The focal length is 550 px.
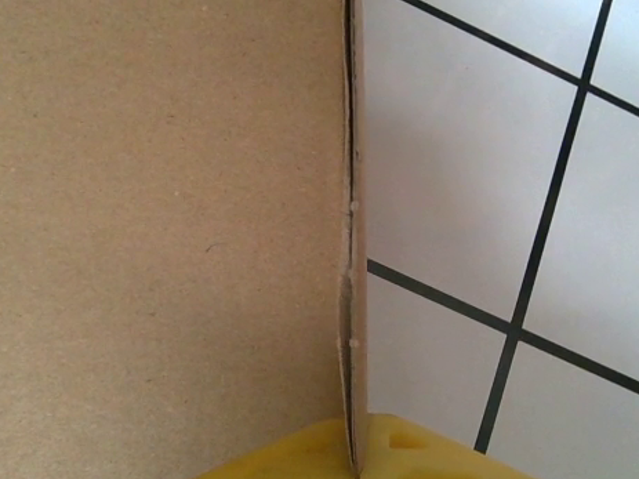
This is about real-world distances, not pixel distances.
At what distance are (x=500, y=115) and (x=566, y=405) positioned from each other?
9.9cm

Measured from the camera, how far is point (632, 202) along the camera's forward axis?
0.187 m

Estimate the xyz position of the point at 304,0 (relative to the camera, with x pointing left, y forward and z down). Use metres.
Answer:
(0.004, 0.134, -0.058)

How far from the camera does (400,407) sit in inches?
6.04

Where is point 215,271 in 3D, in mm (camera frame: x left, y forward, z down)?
(23, 124, 7)

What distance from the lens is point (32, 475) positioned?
11.8cm

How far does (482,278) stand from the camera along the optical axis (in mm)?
169

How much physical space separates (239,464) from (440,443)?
0.029 metres

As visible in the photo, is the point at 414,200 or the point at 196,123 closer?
the point at 196,123

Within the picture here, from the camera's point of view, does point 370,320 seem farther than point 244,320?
Yes

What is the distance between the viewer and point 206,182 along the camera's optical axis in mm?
126

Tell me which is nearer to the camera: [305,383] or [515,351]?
[305,383]

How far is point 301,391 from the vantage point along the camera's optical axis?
12.1 cm

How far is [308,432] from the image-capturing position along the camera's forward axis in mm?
83

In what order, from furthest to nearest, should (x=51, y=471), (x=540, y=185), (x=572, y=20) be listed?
1. (x=572, y=20)
2. (x=540, y=185)
3. (x=51, y=471)

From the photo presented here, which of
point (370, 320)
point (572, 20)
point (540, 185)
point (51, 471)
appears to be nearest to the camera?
point (51, 471)

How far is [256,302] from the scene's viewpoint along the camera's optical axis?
123mm

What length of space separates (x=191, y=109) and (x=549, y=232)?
0.121 metres

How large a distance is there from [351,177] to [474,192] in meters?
0.066

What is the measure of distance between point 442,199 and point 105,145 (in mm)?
101

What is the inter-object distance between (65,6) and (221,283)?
0.077 metres

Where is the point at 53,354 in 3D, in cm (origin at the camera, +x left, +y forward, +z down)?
(5.8, 12.1, 2.5)

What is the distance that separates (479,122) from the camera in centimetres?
18.7
